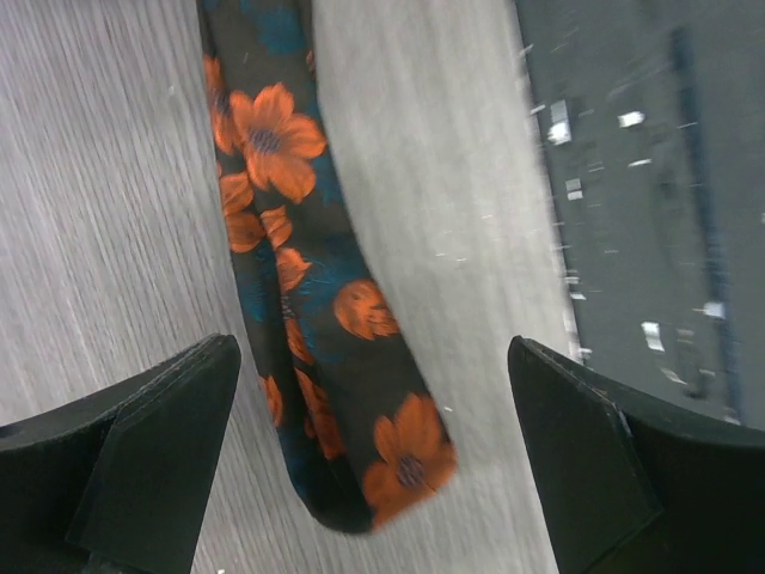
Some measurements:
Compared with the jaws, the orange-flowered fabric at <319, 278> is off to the left.
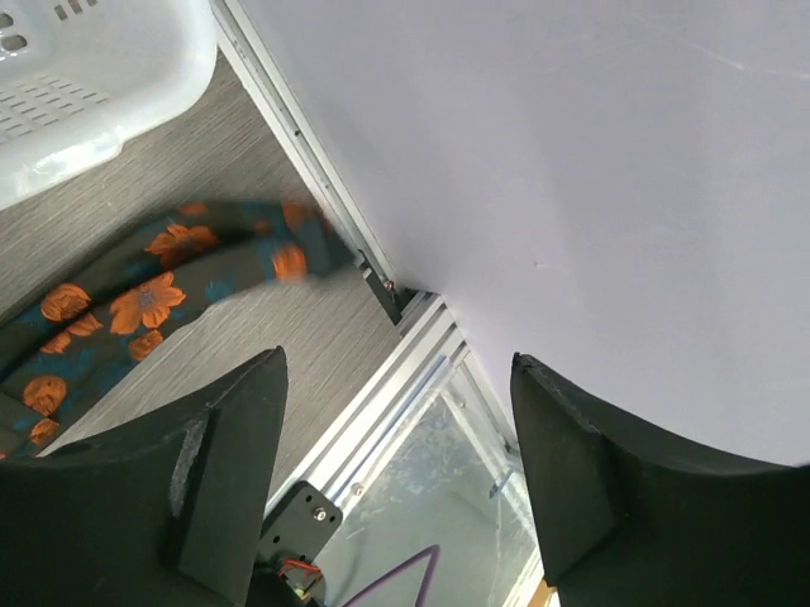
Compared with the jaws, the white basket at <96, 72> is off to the left.
